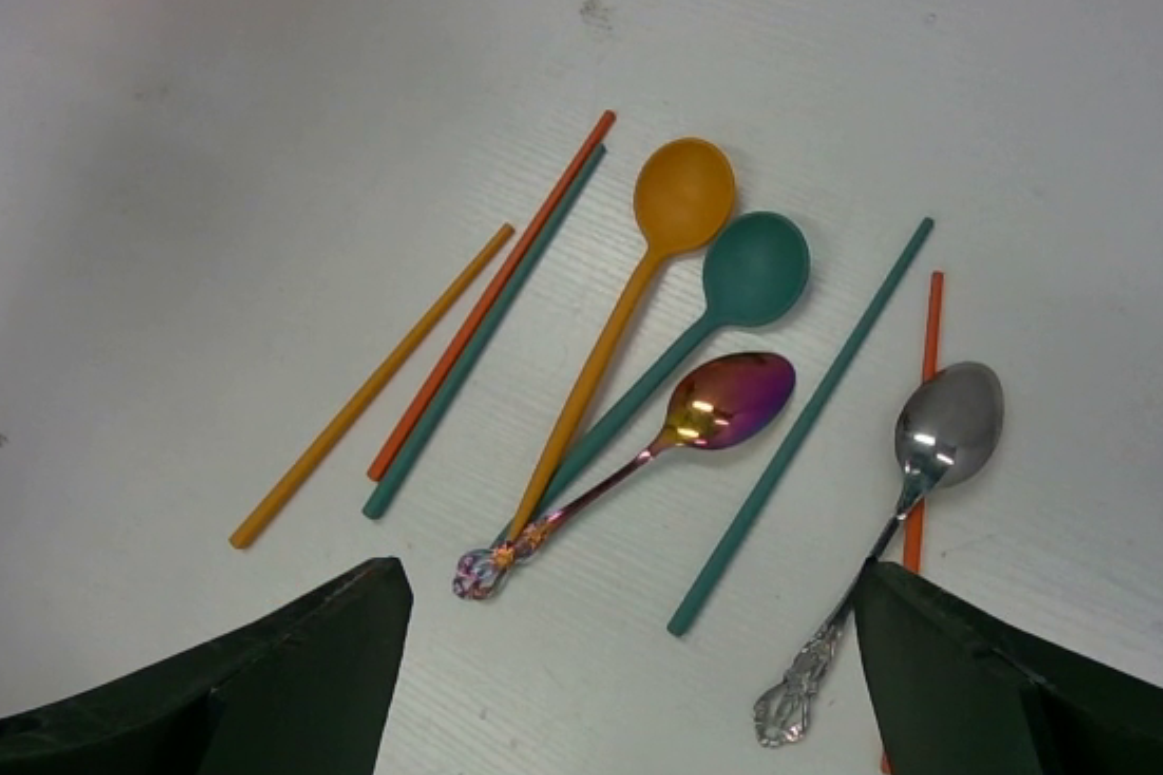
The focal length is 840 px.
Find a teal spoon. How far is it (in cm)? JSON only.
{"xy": [756, 265], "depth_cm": 31.7}
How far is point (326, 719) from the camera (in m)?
0.111
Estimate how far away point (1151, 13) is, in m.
0.308
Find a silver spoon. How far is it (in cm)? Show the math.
Pixel: (950, 423)
Edge pixels: (760, 744), (987, 365)
Span in the image = sqrt((987 - 760)^2 + (744 - 365)^2) = 442 px
True span ≈ 16.4 cm
Distance = focal length * true span / span in the image = 840 * 16.4 / 442 = 31.2 cm
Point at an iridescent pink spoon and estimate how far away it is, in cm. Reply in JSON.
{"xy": [733, 395], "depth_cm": 31.7}
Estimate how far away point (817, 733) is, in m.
0.309
